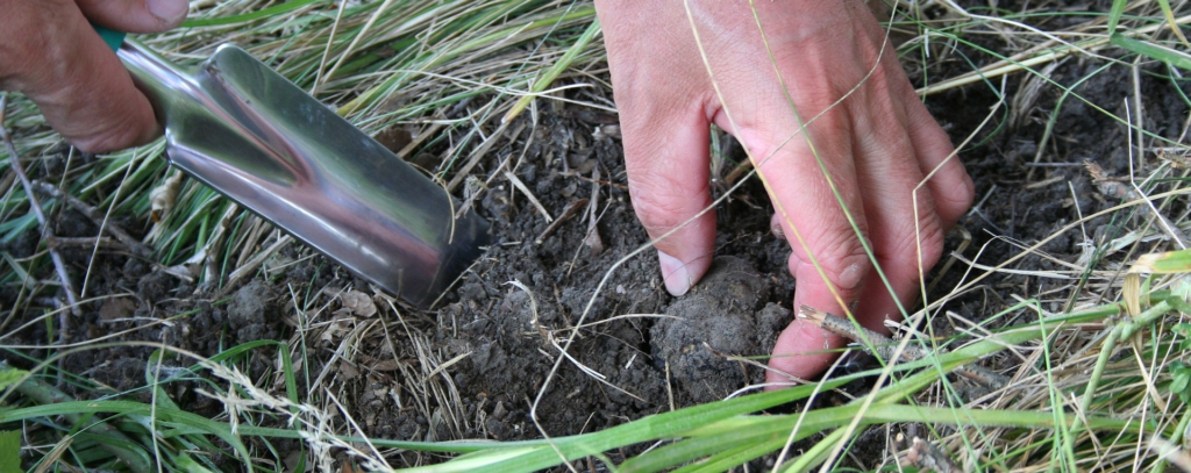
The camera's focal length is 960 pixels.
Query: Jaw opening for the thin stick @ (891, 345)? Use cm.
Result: Approx. 0.4cm.
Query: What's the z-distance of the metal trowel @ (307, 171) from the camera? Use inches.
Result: Approx. 12.1in.
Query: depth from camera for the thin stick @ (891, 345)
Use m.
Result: Approx. 0.226m.
